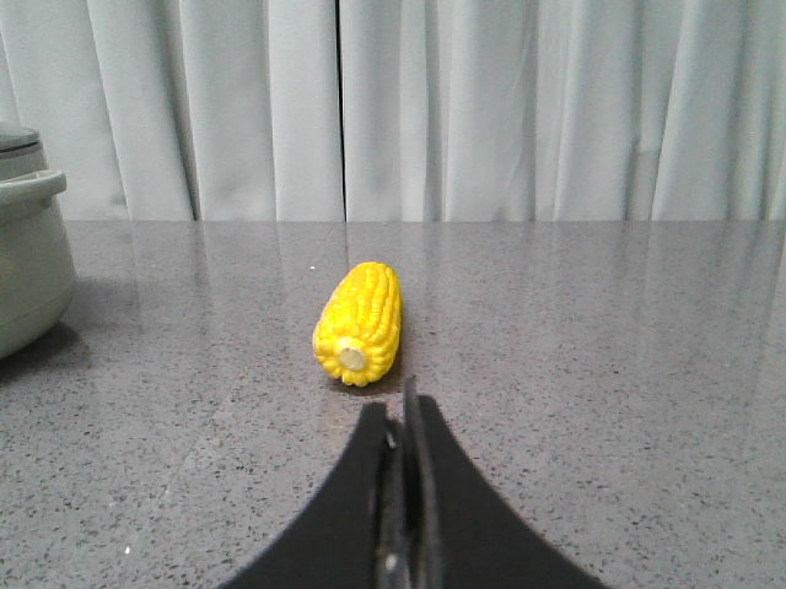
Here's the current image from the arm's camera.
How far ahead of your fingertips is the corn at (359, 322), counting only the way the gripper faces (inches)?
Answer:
Measured along the approach axis, the fingertips are short of the corn at (359, 322) by 8.7 in.
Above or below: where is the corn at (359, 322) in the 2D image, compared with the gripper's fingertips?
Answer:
In the 2D image, the corn at (359, 322) is above the gripper's fingertips.
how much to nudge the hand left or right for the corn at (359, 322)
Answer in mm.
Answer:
The lateral move that lines the hand up with the corn at (359, 322) is 22 mm left.
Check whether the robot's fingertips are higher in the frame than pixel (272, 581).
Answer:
Yes.
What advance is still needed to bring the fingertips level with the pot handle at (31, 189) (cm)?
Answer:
Moving straight along its axis, the tool tip reaches the level of the pot handle at (31, 189) after 24.2 cm.
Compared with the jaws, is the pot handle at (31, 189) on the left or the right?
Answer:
Aligning the TCP with the pot handle at (31, 189) requires a shift to the left.
